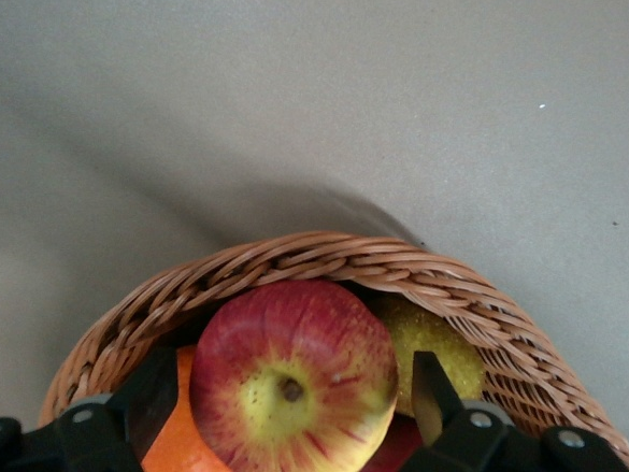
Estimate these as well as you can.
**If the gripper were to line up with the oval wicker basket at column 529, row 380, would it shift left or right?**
right

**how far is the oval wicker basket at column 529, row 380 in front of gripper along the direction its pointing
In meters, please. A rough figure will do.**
0.02 m

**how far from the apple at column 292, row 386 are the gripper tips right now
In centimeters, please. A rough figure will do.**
3 cm

